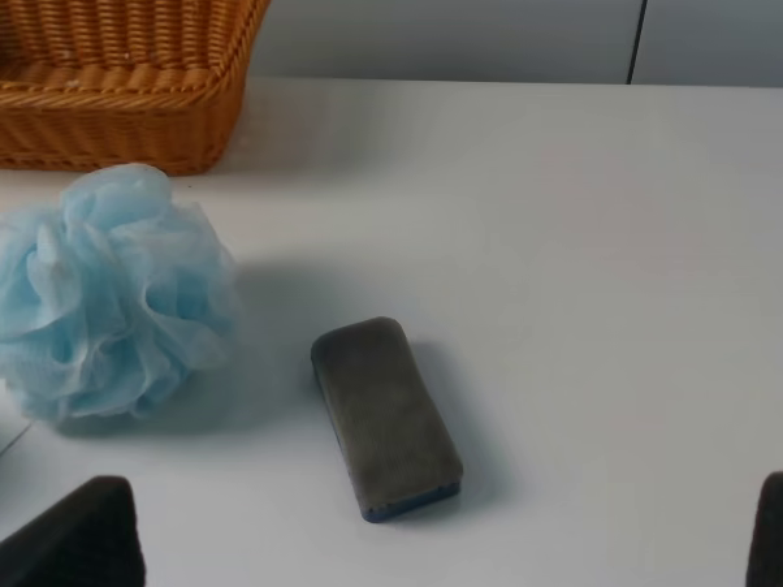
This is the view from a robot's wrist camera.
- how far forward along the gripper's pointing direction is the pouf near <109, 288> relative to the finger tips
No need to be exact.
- 25 centimetres along the approach axis.
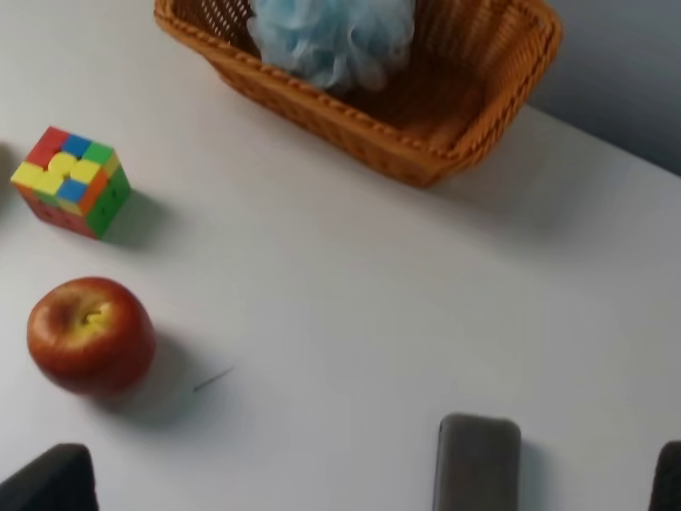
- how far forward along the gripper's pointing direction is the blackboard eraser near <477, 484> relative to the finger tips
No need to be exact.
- 27 centimetres along the approach axis.
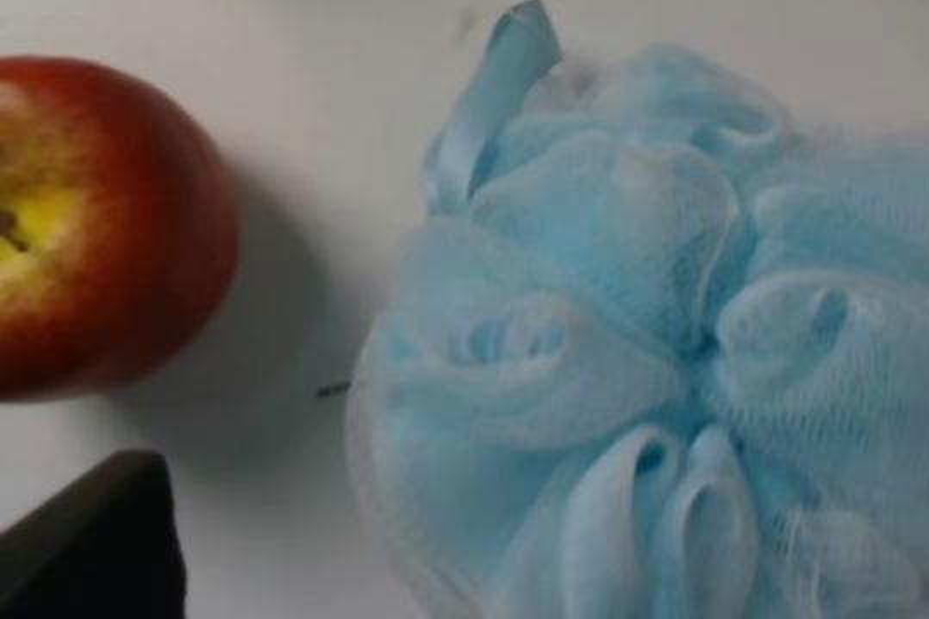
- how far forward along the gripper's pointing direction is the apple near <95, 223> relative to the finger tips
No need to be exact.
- 10 centimetres along the approach axis.
